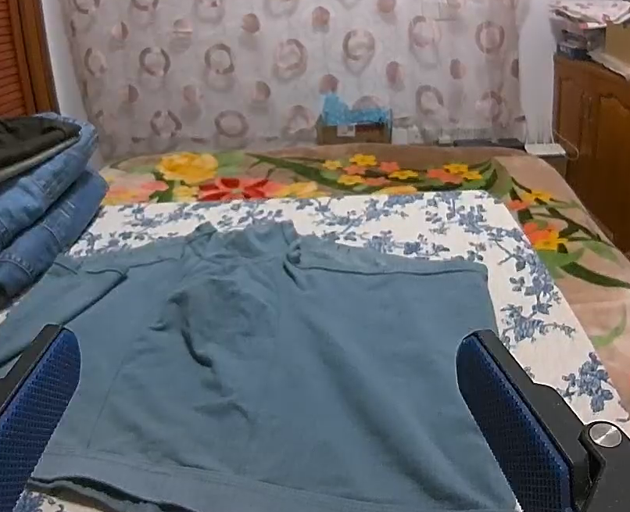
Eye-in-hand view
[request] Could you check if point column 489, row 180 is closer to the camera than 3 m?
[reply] Yes
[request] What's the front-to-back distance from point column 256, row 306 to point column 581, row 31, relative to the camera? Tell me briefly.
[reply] Roughly 1.30 m farther from the camera.
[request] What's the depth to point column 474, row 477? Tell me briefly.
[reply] Approximately 0.23 m.
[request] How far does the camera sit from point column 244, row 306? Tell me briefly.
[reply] Approximately 0.36 m.
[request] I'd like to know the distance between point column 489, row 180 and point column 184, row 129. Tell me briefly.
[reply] That's roughly 1.55 m.
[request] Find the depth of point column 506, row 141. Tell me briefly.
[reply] Maybe 2.13 m.
